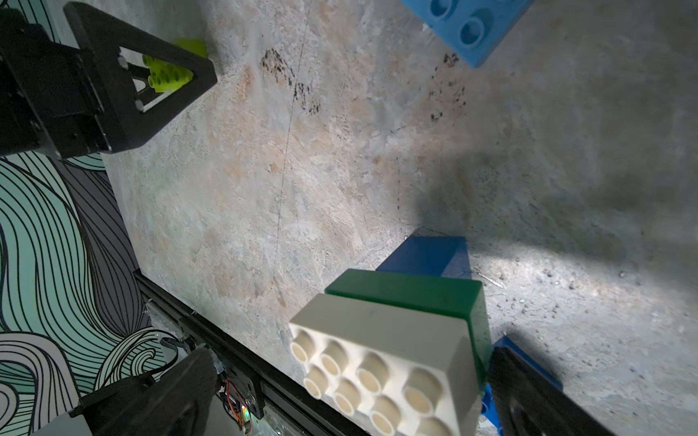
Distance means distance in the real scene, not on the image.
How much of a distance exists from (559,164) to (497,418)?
0.12 m

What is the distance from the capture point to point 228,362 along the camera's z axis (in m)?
0.37

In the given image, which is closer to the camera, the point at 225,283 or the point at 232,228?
the point at 232,228

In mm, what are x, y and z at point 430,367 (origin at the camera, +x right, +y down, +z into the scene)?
(22, 37, 75)

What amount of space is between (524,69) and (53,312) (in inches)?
29.41

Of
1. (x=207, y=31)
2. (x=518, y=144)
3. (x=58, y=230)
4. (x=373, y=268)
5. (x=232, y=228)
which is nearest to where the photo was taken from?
(x=518, y=144)

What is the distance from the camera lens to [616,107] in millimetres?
94

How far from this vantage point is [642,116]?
3.61 inches

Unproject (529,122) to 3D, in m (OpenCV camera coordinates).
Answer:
(0.073, -0.036, 0.110)

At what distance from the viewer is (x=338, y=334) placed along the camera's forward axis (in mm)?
96

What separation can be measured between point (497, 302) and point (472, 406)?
7.0 centimetres

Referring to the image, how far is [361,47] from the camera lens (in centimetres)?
13.9

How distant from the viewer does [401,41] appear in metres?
0.13

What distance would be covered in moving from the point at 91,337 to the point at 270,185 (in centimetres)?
60.6

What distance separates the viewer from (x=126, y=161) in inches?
15.93

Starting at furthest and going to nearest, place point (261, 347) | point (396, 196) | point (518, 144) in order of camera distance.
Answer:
point (261, 347)
point (396, 196)
point (518, 144)

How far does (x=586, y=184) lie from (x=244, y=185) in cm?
22.8

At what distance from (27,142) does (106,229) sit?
48.0 cm

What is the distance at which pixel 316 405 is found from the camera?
29.0 centimetres

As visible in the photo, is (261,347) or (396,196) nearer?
(396,196)

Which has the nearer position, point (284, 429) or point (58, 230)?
point (284, 429)

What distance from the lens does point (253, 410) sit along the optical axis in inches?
14.73

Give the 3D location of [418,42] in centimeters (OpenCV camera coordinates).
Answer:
(3.2, -7.5, 12.4)
